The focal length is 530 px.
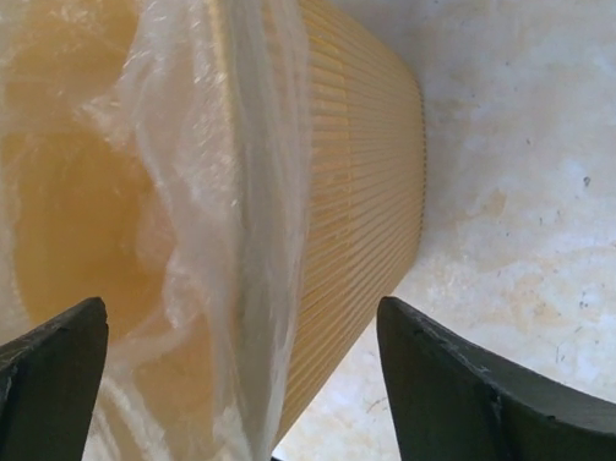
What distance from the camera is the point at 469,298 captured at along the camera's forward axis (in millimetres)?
406

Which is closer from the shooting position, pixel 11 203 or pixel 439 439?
pixel 439 439

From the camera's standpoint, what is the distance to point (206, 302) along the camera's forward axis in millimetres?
126

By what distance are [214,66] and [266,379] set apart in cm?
7.6

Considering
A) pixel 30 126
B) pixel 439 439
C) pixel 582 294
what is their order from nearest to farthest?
pixel 439 439, pixel 30 126, pixel 582 294

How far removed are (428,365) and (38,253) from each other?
0.779 ft

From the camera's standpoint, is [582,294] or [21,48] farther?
[582,294]

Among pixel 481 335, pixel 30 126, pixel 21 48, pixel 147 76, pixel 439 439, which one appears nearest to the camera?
pixel 439 439

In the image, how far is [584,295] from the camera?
37.4 centimetres

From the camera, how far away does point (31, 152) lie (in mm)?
266

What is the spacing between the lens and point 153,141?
0.13 meters

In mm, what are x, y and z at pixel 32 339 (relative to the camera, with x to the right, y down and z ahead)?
(-56, 22, 102)

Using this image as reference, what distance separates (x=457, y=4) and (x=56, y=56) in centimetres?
27.0

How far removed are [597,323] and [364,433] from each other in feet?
0.66

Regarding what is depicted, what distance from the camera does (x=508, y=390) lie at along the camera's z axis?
0.284 ft

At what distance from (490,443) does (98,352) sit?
0.10 metres

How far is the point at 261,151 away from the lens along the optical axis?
0.13 metres

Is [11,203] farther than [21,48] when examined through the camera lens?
Yes

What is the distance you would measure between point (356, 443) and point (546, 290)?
0.672ft

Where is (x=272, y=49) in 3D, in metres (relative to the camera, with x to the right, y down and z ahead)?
(-0.010, -0.048, 0.139)

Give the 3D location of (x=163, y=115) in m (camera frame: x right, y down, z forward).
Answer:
(-0.036, -0.028, 0.128)

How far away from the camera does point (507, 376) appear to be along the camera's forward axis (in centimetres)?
9.4

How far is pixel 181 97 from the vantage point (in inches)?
4.93
